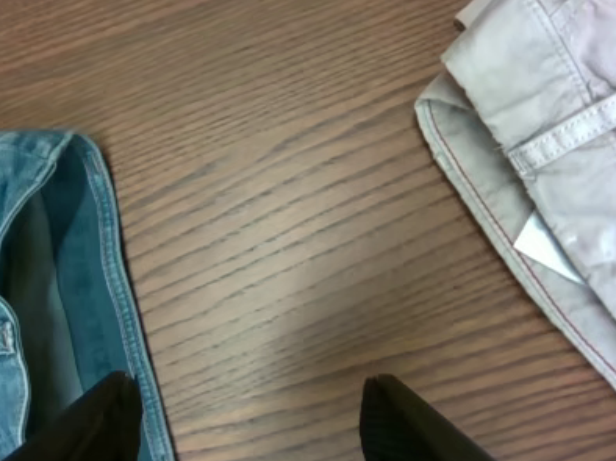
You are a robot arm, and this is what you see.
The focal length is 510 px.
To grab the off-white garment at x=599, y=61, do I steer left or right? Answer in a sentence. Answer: Horizontally, the off-white garment at x=599, y=61 is offset from the gripper to the right.
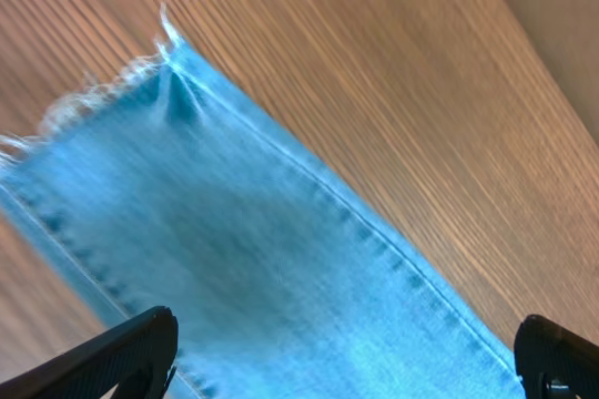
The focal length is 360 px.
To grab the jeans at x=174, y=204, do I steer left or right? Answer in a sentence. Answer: Horizontally, the jeans at x=174, y=204 is offset from the gripper to the left.
